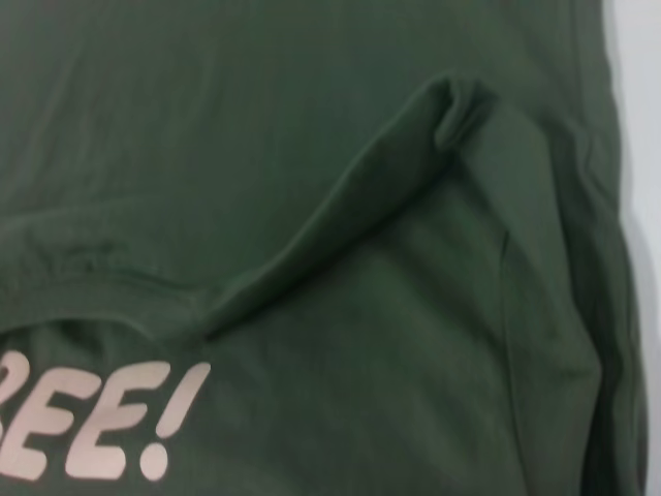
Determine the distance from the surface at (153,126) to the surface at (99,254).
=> 0.081 m
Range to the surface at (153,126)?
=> 0.357 m
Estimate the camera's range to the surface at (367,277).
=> 0.257 m
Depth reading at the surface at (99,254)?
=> 0.328 m
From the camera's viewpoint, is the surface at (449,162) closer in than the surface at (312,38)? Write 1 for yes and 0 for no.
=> 1
